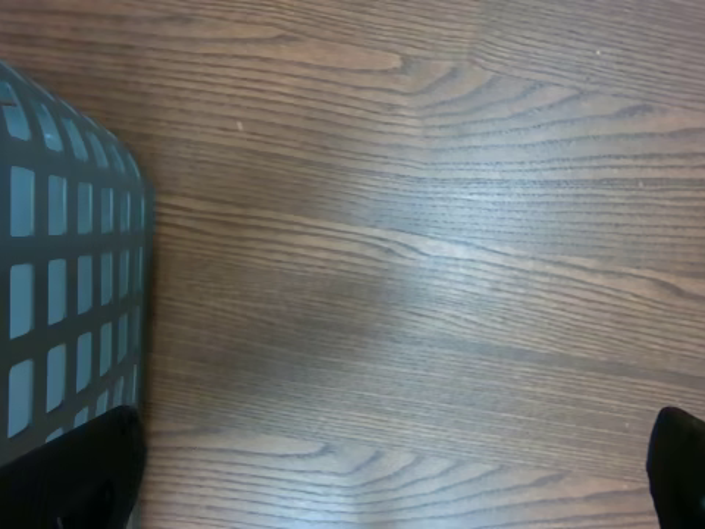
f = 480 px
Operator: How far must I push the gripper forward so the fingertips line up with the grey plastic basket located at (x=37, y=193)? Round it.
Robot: That'd be 10 cm.
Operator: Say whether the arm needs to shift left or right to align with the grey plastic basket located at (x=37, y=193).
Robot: Left.
